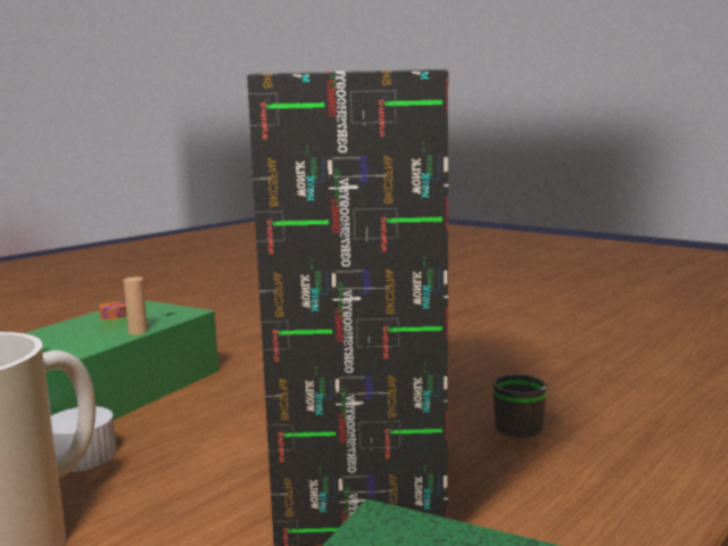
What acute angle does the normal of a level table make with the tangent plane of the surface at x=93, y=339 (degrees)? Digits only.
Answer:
90
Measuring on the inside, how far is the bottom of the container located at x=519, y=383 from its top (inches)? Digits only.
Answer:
1.0
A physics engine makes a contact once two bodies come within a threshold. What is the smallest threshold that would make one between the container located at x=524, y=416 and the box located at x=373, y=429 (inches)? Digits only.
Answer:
1.9
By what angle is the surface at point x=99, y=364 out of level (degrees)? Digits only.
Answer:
90
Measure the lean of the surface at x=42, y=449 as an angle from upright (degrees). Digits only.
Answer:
0
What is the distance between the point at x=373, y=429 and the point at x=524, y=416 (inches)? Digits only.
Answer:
6.4
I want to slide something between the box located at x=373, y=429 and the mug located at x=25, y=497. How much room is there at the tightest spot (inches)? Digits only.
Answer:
4.2
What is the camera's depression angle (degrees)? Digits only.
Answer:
12
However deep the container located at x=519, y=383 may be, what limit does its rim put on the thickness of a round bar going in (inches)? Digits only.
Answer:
1.3
